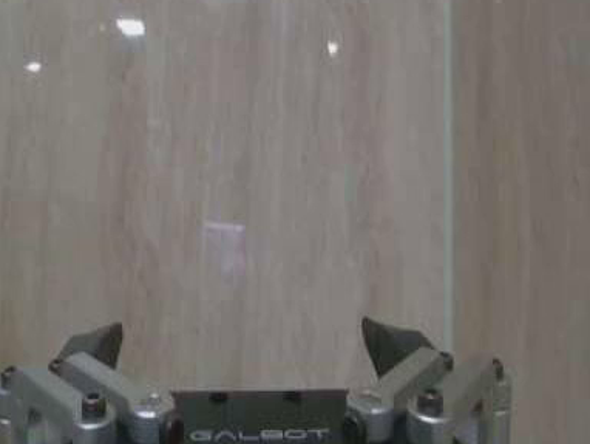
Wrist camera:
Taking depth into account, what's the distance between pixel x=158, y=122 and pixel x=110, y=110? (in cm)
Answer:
5.4
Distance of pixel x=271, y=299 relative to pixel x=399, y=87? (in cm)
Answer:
23.7
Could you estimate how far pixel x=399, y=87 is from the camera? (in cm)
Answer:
59.7
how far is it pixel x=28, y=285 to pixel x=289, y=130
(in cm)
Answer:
31.4
